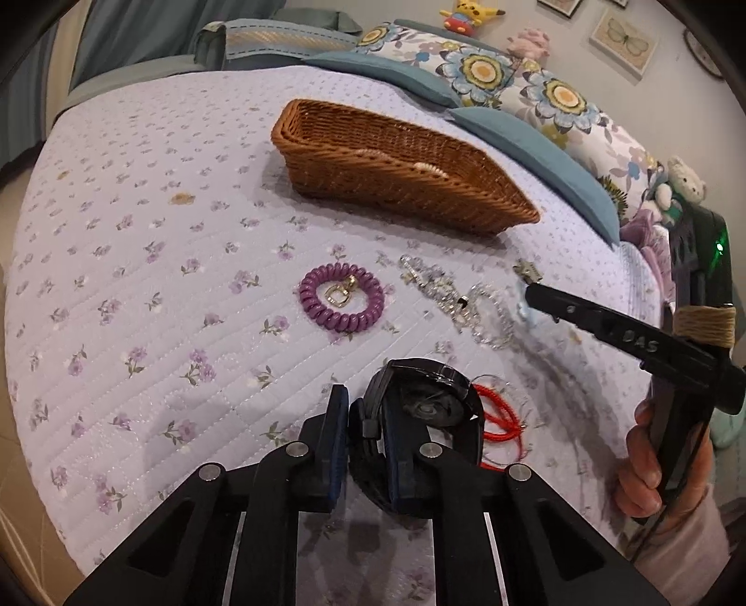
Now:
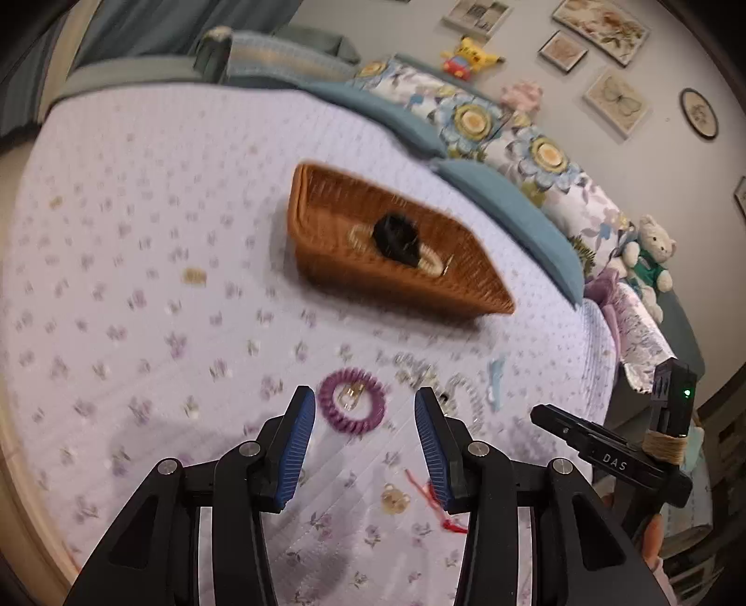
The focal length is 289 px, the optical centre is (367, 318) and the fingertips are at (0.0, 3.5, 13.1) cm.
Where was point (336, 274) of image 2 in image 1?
[330, 175]
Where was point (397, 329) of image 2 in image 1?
[405, 238]
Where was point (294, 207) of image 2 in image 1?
[280, 124]
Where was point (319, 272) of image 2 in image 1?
[311, 177]
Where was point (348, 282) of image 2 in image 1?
[345, 189]
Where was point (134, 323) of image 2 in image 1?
[119, 240]
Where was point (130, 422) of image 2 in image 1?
[96, 321]
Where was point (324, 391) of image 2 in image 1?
[306, 284]
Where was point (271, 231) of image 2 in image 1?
[267, 162]
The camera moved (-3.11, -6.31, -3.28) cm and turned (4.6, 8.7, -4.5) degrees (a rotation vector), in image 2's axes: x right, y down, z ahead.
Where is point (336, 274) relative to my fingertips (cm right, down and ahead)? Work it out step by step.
In image 1: (330, 175)
Lens distortion: too large to triangulate
Estimated depth ~ 26.1 cm
Right of the camera = (x - centre x) * depth / focal length = (336 - 367) * 26.1 / 289 = -2.8 cm
Down from the camera = (y - centre y) * depth / focal length = (274 - 318) * 26.1 / 289 = -4.0 cm
Offset = (right, down, depth) - fingertips = (-2.8, -4.0, 26.1) - (0.0, 3.5, 13.1) = (-2.8, -7.5, 13.0) cm
Would closing now pinch that exact spot? no
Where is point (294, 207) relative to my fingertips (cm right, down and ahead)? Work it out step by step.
In image 1: (280, 124)
Lens distortion: too large to triangulate
Estimated depth ~ 23.7 cm
Right of the camera ~ -6.4 cm
Down from the camera ~ -9.9 cm
Offset = (right, down, depth) - fingertips = (-6.4, -9.9, 23.7) - (0.0, 3.5, 13.1) = (-6.4, -13.4, 10.6) cm
Would closing now pinch that exact spot? no
